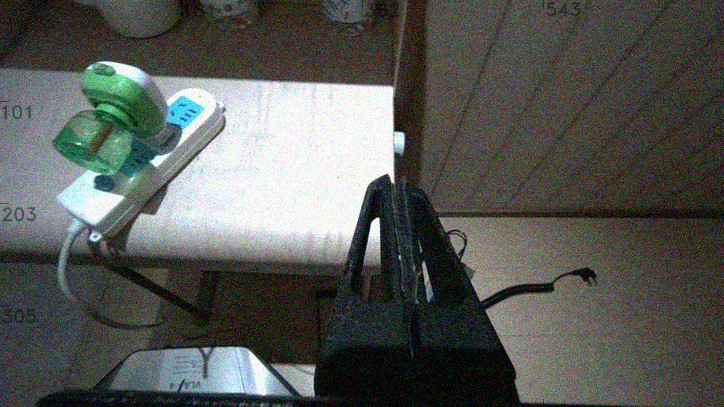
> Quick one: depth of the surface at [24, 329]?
About 108.2 cm.
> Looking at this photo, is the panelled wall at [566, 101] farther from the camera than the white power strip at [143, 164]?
Yes.
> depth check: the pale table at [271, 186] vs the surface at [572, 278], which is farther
The surface at [572, 278].
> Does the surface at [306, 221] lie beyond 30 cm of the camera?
Yes.
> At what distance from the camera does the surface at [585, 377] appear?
About 110.6 cm.
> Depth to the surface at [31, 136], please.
About 40.7 cm.
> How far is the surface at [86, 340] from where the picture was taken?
About 107.0 cm.
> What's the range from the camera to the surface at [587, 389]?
About 109.3 cm.
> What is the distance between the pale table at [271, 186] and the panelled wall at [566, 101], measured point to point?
About 60.5 cm.
